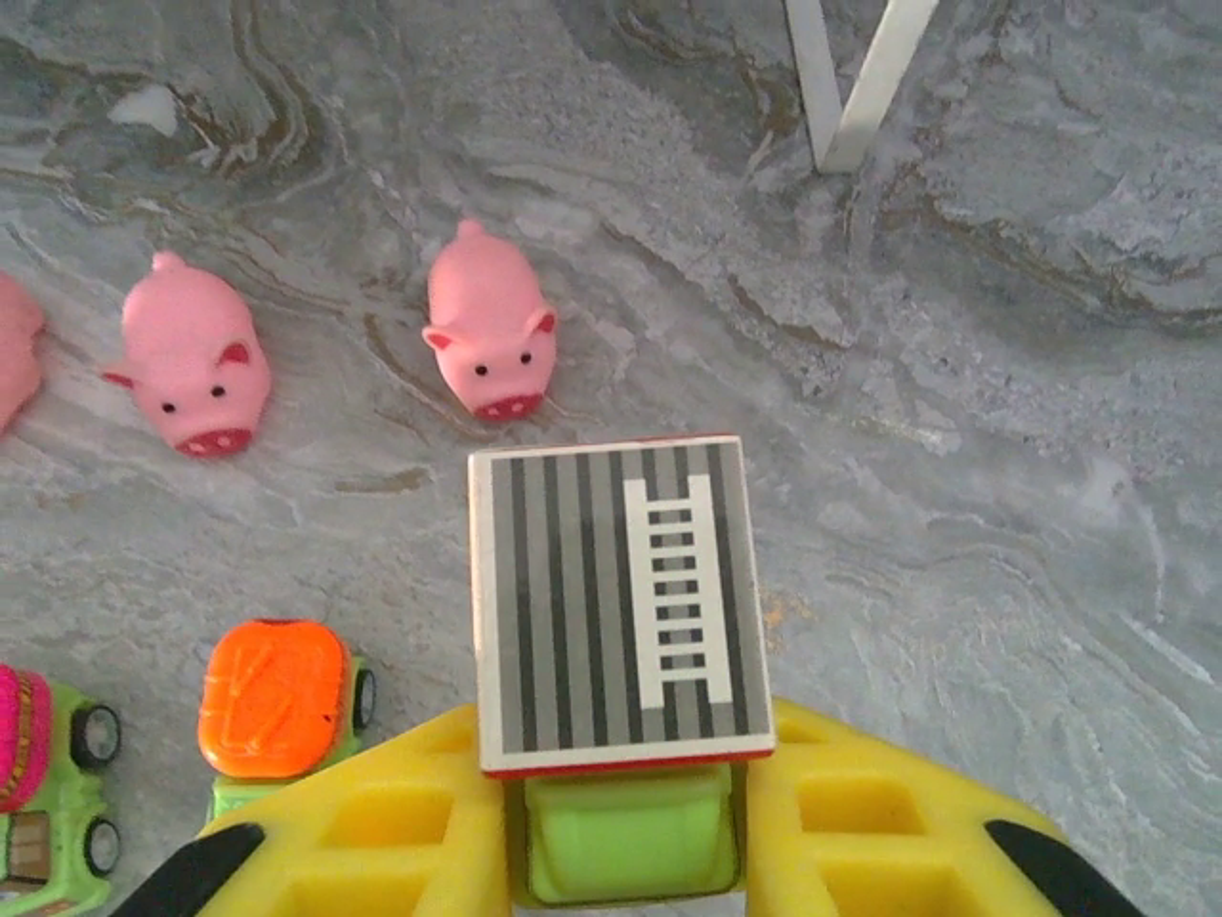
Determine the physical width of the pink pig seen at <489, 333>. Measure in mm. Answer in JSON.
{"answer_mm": 30}

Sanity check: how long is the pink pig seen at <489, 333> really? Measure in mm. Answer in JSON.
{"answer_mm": 47}

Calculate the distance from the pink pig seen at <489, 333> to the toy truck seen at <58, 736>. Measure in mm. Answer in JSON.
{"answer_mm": 125}

